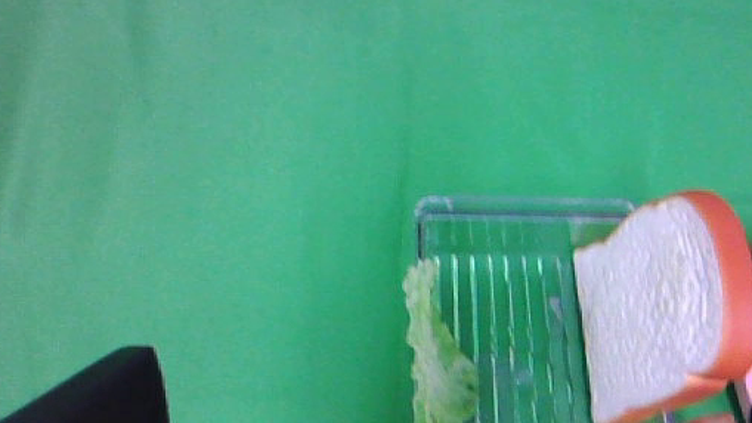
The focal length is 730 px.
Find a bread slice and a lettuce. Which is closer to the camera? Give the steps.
Bread slice: at (667, 289), depth ~ 35.7 cm
Lettuce: at (443, 373), depth ~ 41.8 cm
Compare the depths: 35.7 < 41.8
Closer: bread slice
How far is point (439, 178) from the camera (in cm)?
48.1
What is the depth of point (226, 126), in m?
0.476
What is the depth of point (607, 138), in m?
0.517
